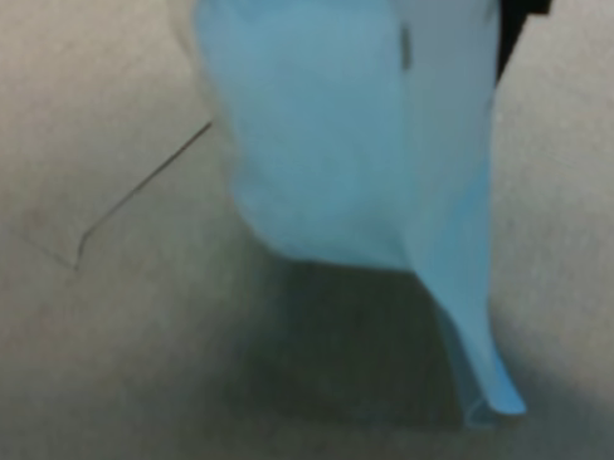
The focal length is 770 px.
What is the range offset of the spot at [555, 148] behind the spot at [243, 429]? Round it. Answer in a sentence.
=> Seen from the camera, the spot at [555, 148] lies further off than the spot at [243, 429] by about 3 cm.
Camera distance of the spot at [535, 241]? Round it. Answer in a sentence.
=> From the lens, the spot at [535, 241] is about 12 cm away.
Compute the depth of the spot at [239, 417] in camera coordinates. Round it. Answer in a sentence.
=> The estimated depth of the spot at [239, 417] from the camera is 11 cm.
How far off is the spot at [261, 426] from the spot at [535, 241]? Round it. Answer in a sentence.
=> A straight line from the spot at [535, 241] to the spot at [261, 426] would be 5 cm long.
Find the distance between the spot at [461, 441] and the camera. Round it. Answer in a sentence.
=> The z-distance from the camera to the spot at [461, 441] is 11 cm.
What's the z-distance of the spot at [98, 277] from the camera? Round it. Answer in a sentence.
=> Along the camera's viewing axis, the spot at [98, 277] is 12 cm out.
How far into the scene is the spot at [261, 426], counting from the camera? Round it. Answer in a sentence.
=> The photo places the spot at [261, 426] at a depth of 11 cm.
